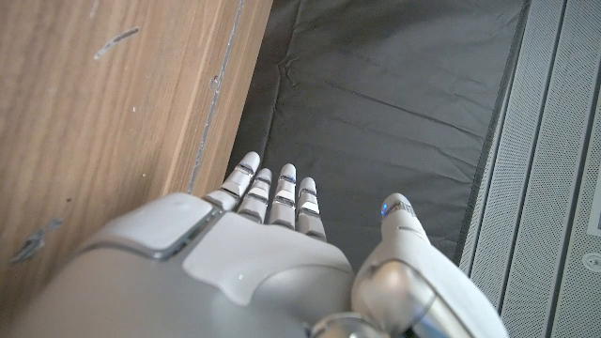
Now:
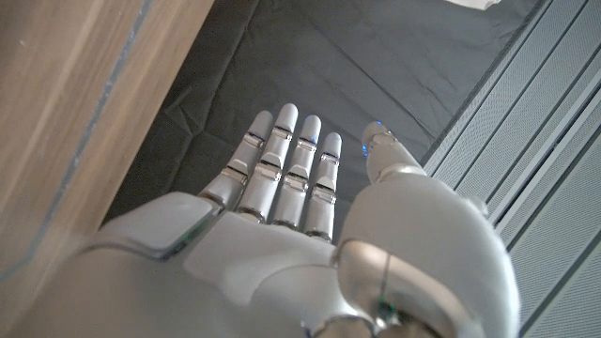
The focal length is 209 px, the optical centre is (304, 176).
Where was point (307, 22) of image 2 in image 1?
[323, 84]
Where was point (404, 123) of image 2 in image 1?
[444, 134]
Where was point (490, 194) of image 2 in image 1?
[578, 175]
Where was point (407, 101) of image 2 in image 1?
[439, 114]
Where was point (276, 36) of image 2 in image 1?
[300, 105]
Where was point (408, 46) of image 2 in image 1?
[420, 67]
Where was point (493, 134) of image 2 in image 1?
[542, 112]
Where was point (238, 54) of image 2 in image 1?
[273, 132]
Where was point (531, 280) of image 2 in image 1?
out of view
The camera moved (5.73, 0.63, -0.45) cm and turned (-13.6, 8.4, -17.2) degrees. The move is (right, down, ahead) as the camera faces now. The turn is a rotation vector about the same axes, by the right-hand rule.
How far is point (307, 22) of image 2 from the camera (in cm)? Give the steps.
In image 1: (323, 84)
Lens distortion: small, but non-square pixels can throw off triangulation
Depth by eye ≈ 56.5 cm
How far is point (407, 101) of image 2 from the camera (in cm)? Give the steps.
In image 1: (439, 114)
Lens distortion: small, but non-square pixels can throw off triangulation
Depth by eye ≈ 71.9 cm
